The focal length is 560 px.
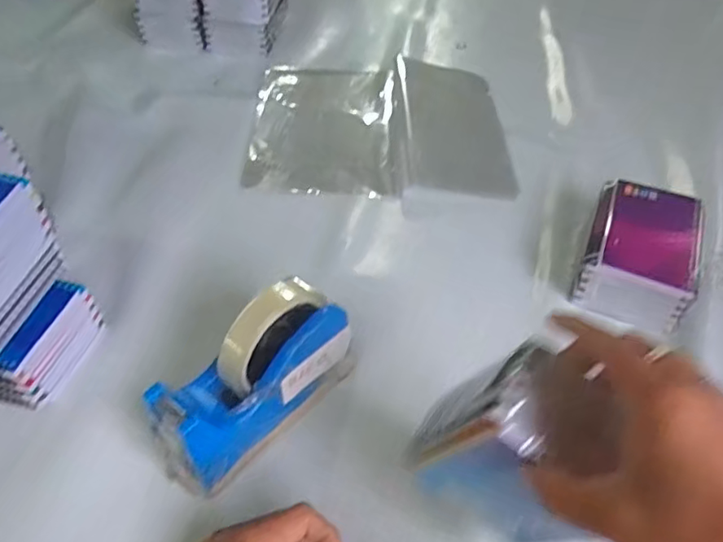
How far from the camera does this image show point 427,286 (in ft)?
1.84

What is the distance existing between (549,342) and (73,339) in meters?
0.38

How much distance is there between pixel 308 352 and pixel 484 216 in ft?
0.95

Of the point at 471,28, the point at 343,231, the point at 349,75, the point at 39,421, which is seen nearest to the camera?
the point at 39,421

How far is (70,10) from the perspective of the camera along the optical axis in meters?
0.91

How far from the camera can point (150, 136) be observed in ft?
2.23

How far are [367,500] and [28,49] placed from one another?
795 millimetres

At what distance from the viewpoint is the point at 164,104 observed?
28.72 inches

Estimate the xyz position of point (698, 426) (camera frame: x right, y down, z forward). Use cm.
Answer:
(12.3, 5.7, 20.6)

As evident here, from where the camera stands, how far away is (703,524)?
195 mm

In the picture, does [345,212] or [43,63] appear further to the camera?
[43,63]

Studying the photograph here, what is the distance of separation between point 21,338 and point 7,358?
1.8cm

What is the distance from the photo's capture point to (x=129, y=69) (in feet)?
2.56

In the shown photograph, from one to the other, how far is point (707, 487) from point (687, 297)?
32.5cm

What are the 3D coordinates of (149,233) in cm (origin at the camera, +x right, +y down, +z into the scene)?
(-21.7, -3.9, 57.7)

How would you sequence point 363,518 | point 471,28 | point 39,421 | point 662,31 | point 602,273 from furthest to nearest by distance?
point 662,31
point 471,28
point 602,273
point 39,421
point 363,518

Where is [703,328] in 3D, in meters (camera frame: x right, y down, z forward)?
(0.309, 0.052, 0.507)

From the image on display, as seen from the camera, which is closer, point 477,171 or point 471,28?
point 477,171

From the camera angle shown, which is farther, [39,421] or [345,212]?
[345,212]

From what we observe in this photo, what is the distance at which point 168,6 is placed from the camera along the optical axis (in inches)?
30.69

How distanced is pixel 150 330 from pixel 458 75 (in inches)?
19.99

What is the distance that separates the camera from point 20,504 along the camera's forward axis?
16.11 inches

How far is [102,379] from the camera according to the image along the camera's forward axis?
1.549ft
